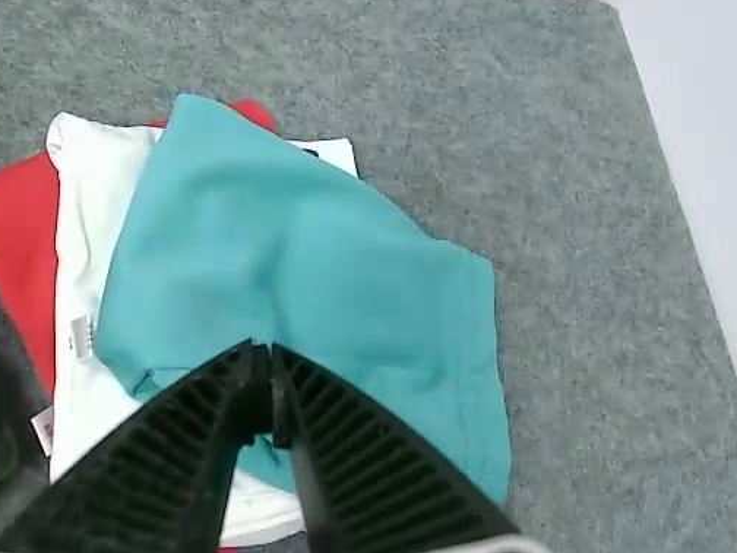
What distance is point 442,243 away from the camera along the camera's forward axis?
0.974 ft

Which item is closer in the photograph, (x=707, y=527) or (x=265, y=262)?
(x=265, y=262)

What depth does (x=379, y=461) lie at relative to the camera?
98mm

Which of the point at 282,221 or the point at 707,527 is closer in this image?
the point at 282,221

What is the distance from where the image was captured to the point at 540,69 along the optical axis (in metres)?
0.401

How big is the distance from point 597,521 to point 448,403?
0.121 m

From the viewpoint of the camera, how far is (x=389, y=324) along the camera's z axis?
0.266 meters

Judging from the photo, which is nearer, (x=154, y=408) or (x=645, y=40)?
(x=154, y=408)

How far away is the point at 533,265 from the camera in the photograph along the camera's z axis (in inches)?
14.01

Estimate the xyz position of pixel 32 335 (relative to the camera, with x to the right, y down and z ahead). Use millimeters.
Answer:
(-118, 21, 227)

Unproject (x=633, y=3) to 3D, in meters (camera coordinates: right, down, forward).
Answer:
(0.168, -0.173, 0.433)

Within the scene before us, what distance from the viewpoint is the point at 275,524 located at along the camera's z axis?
23.1cm

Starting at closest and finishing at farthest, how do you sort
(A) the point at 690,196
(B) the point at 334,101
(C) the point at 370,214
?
(C) the point at 370,214, (B) the point at 334,101, (A) the point at 690,196

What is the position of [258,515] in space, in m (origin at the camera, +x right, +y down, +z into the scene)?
(-0.038, 0.082, 0.229)

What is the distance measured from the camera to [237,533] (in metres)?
0.226

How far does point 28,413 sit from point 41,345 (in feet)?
0.100

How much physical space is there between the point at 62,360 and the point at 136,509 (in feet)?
0.509

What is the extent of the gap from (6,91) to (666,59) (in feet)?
1.212

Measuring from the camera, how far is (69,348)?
22.2cm

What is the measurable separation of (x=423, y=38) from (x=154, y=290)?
232mm

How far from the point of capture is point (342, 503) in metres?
0.091

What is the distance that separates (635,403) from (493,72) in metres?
0.196

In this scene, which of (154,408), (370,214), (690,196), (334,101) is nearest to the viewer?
(154,408)
